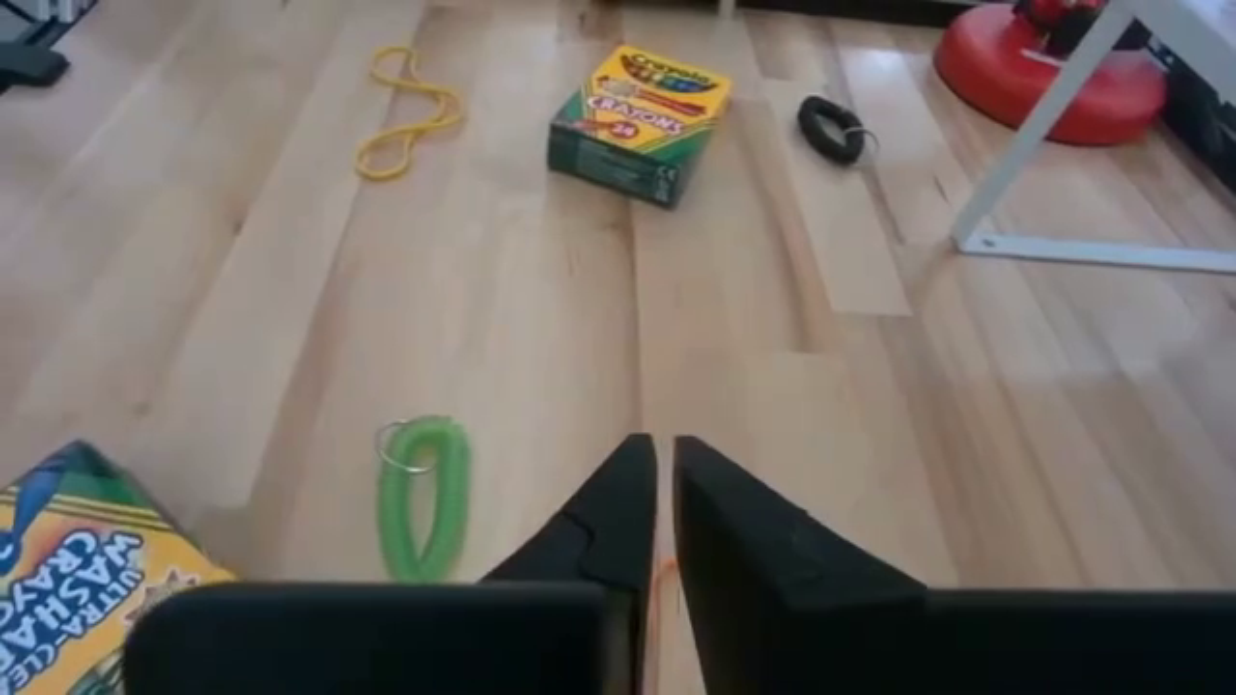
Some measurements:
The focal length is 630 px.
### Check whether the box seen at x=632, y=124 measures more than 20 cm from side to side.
No.

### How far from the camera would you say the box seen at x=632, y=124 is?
32.3 cm.

